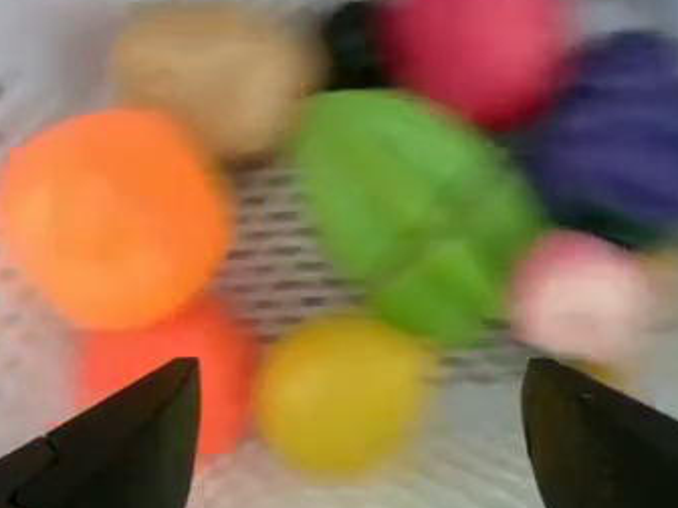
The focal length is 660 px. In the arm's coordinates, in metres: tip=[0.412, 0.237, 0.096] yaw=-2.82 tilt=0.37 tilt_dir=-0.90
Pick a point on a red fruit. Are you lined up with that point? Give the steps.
Red fruit: at (477, 9)
Where the gripper would land: (375, 352)
Gap right in the image ≈ 0.025 m
Gap up in the image ≈ 0.084 m
Image right, in the arm's axes = (cos(yaw), sin(yaw)) = (cos(-2.82), sin(-2.82)) = (-0.949, -0.316)
Image up, in the arm's axes = (-sin(yaw), cos(yaw)) = (0.316, -0.949)
Move = gap right × image right + gap up × image up = 0.025 × (-0.949, -0.316) + 0.084 × (0.316, -0.949) = (0.003, -0.088) m
Goal = tip + move = (0.412, 0.237) + (0.003, -0.088) = (0.415, 0.149) m
Length of the move = √(0.003² + (-0.088)²) = 0.088 m
Lined up (within 0.02 m)? 0.088 ≥ 0.02, so no
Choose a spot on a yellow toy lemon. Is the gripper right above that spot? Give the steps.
Yellow toy lemon: at (348, 375)
Where the gripper would land: (375, 352)
Gap right in the image ≈ -0.007 m
Gap up in the image ≈ -0.005 m
Image right, in the arm's axes = (cos(yaw), sin(yaw)) = (cos(-2.82), sin(-2.82)) = (-0.949, -0.316)
Image up, in the arm's axes = (-sin(yaw), cos(yaw)) = (0.316, -0.949)
Move = gap right × image right + gap up × image up = -0.007 × (-0.949, -0.316) + (-0.005) × (0.316, -0.949) = (0.005, 0.007) m
Goal = tip + move = (0.412, 0.237) + (0.005, 0.007) = (0.417, 0.244) m
Length of the move = √(0.005² + 0.007²) = 0.009 m
Lined up (within 0.02 m)? 0.009 < 0.02, so yes
